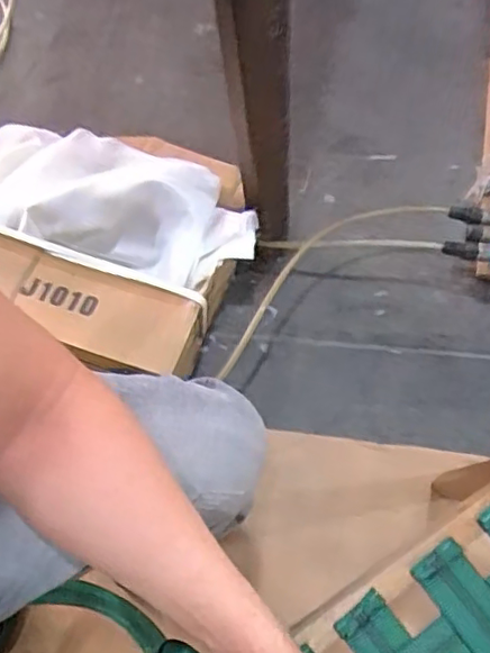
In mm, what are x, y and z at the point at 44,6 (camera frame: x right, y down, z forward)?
(-403, -625, 1378)

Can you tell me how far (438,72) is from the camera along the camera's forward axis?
1.33 m

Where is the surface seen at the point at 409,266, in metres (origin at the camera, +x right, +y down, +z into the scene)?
(0.271, -0.092, 1.139)

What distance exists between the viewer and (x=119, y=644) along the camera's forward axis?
0.91 metres

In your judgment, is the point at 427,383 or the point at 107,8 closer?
the point at 427,383

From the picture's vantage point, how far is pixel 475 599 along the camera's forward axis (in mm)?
523

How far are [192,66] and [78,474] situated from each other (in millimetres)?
1116

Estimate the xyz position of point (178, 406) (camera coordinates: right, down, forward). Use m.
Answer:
(-0.052, 0.062, 0.494)

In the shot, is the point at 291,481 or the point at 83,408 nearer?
the point at 83,408

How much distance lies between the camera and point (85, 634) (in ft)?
2.98

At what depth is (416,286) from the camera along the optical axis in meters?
1.13

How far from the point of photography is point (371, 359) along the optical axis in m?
1.08

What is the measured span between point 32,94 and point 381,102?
0.66 metres

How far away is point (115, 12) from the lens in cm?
139.1

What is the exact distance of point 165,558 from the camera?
40.1cm

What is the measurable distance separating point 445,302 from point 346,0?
70.9cm

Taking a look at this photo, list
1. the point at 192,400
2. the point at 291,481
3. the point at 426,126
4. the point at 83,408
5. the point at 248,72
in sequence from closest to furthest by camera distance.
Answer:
1. the point at 83,408
2. the point at 192,400
3. the point at 248,72
4. the point at 291,481
5. the point at 426,126

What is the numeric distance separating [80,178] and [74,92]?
38.9 cm

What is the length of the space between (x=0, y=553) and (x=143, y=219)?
0.63 meters

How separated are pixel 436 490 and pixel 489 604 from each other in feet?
1.47

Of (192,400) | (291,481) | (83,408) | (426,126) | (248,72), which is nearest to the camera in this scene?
(83,408)

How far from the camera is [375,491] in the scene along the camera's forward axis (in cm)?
97.4

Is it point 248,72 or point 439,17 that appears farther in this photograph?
point 439,17
